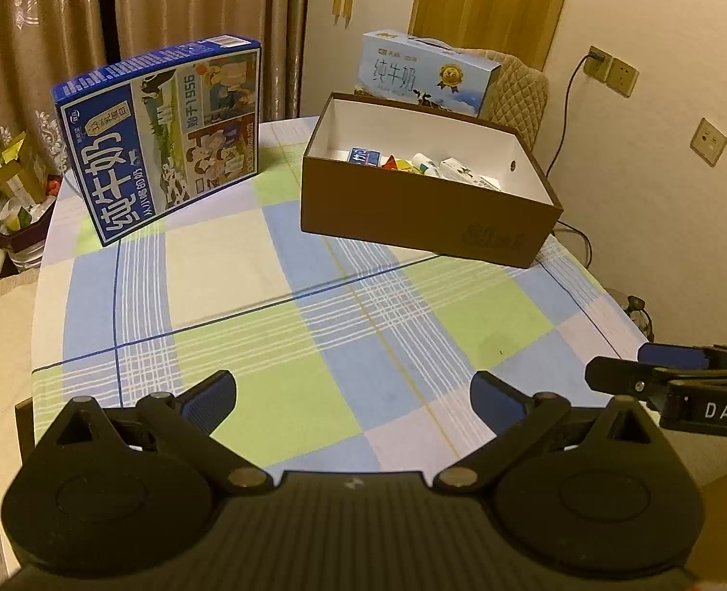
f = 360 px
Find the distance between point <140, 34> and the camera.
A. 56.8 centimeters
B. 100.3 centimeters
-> B
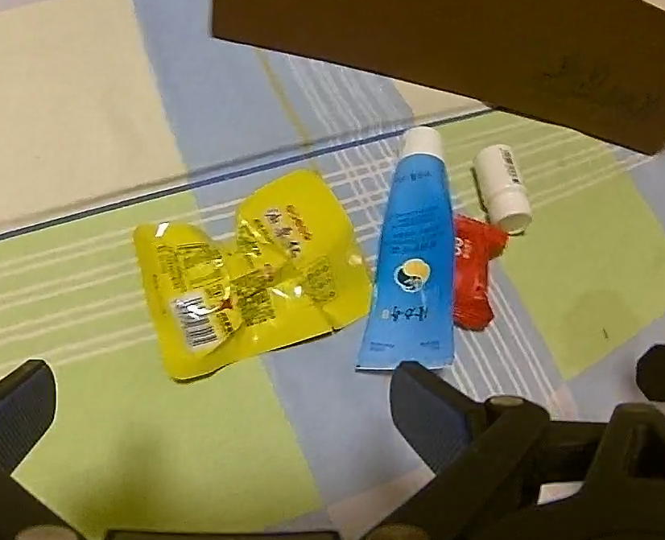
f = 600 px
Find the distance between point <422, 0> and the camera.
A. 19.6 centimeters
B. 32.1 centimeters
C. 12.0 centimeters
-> B
